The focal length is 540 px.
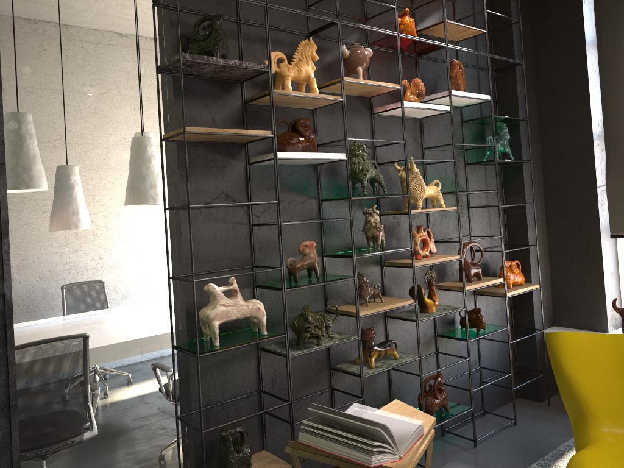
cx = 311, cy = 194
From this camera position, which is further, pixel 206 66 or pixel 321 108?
pixel 321 108

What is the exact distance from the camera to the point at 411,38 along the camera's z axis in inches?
137

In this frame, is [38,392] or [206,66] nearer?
[38,392]

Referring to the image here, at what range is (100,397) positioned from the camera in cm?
246

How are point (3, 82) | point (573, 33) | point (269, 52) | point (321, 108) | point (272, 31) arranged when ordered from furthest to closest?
point (573, 33), point (321, 108), point (272, 31), point (269, 52), point (3, 82)

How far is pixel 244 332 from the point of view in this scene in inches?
110

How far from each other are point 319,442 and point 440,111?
2277mm

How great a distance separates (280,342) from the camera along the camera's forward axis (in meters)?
2.99

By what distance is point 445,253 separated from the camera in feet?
13.1

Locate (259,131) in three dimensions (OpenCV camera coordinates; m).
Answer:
(-0.26, -0.32, 2.70)

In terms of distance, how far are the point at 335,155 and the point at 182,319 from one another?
119 centimetres

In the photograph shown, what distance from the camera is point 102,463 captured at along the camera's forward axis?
2.45 m

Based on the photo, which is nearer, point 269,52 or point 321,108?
point 269,52

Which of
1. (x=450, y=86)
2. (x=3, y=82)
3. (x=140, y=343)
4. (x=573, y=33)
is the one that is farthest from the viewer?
(x=573, y=33)

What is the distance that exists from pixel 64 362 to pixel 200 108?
1.36m

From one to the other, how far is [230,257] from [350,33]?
1.67 meters

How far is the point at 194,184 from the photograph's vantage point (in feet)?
9.01

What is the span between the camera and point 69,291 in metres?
2.40

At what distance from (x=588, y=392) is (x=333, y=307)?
147 cm

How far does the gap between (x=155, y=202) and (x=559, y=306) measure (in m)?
3.49

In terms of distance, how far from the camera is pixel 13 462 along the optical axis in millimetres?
2207

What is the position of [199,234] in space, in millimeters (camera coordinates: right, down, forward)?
(-573, 204, 2746)

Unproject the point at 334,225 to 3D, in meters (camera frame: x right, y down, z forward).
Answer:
(0.14, 0.19, 3.32)
